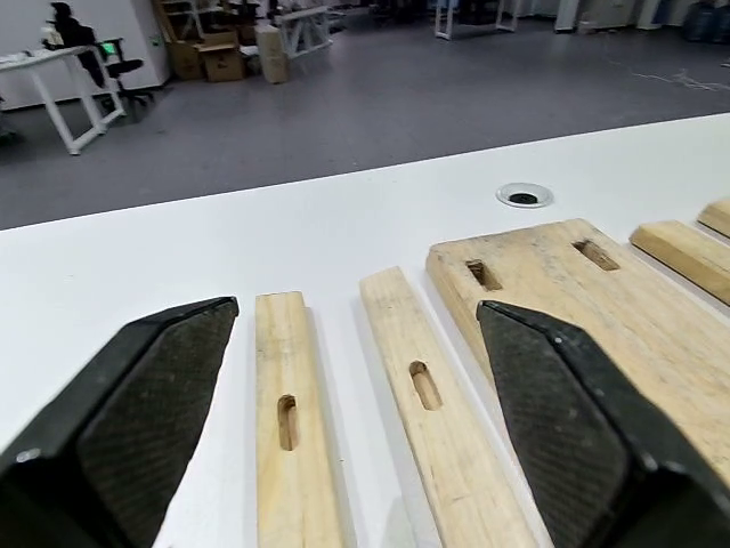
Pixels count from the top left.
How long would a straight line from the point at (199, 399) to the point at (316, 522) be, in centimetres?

A straight line from the point at (199, 399) to the point at (316, 522) would be 10.4 cm long.

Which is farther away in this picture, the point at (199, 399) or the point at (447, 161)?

Of the point at (199, 399) and the point at (447, 161), the more distant from the viewpoint is the point at (447, 161).

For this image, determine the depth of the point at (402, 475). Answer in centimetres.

The depth at the point at (402, 475) is 18.1 cm.

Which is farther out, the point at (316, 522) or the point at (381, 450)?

As for the point at (316, 522) and the point at (381, 450), the farther away is the point at (381, 450).

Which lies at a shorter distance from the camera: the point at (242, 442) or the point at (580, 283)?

In the comparison between the point at (242, 442) and the point at (580, 283), the closer to the camera is the point at (242, 442).

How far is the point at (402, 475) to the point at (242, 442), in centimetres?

The distance from the point at (402, 475) to the point at (242, 442) is 9.3 cm.

